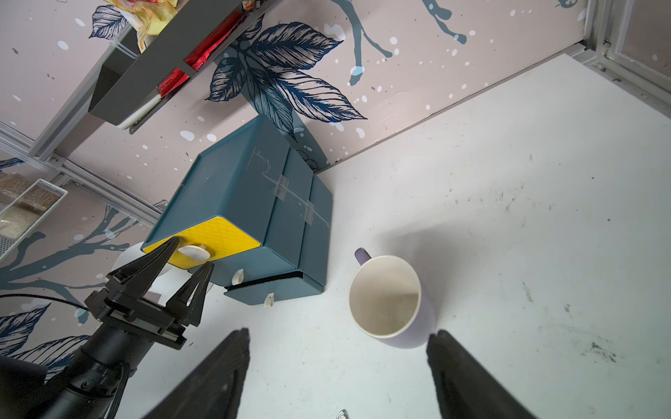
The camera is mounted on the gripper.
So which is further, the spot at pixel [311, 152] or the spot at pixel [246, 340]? the spot at pixel [311, 152]
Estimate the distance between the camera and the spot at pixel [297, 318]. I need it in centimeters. 41.3 centimeters
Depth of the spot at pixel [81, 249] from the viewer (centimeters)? 64.4 centimeters
